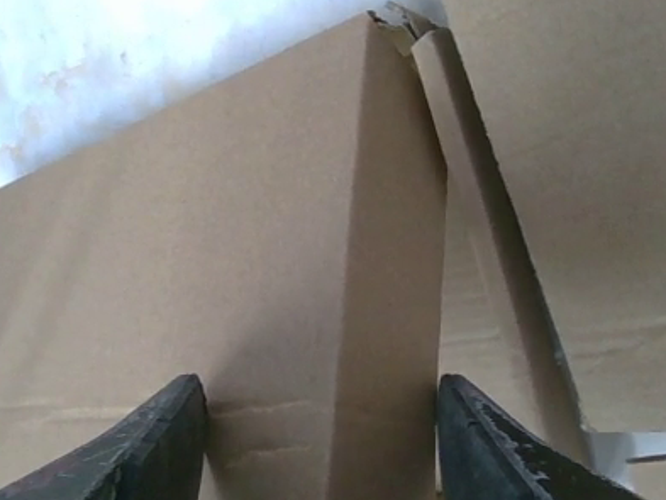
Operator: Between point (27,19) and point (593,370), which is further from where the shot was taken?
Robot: point (27,19)
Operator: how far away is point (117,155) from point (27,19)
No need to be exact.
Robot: 9 cm
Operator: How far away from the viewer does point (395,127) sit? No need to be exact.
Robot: 15 cm
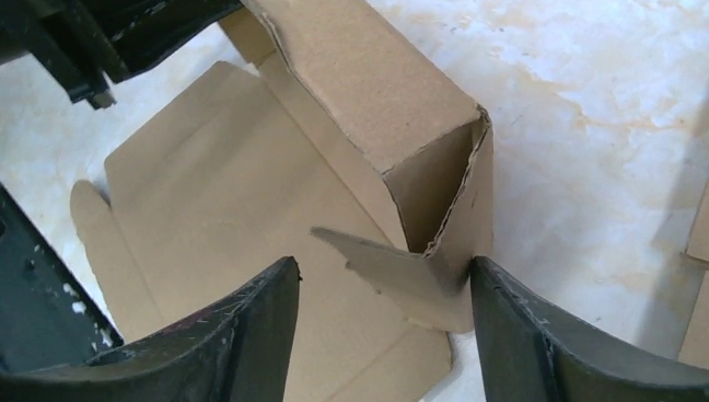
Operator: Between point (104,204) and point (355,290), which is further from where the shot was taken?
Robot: point (104,204)
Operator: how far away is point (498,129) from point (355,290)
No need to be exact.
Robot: 11 cm
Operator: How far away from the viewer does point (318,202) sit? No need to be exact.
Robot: 27 cm
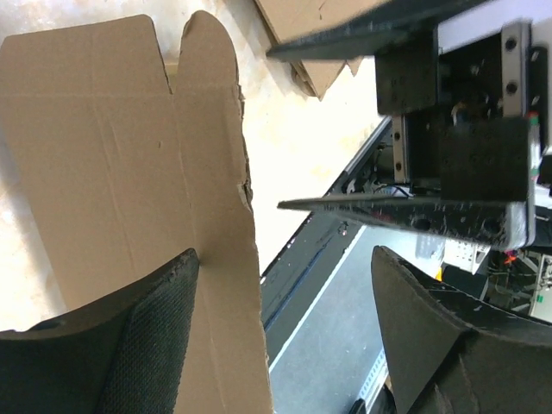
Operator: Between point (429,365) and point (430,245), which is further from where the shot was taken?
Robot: point (430,245)
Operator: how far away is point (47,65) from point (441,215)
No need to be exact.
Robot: 20 cm
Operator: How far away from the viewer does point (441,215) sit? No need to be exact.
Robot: 18 cm
